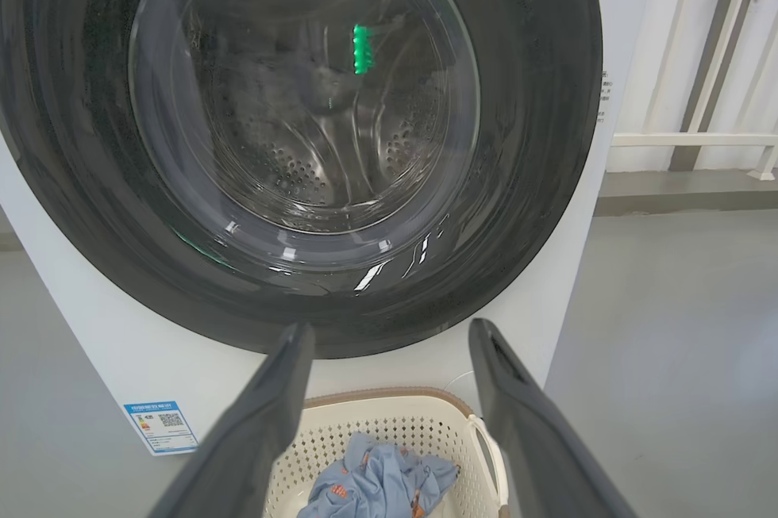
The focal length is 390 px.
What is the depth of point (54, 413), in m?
0.621
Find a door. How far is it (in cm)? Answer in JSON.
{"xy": [539, 186], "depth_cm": 35.8}
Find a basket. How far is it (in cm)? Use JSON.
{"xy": [387, 427], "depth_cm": 51.5}
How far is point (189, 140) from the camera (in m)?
0.355
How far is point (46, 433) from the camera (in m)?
0.587
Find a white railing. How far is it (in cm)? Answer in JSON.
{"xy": [768, 137], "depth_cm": 135.4}
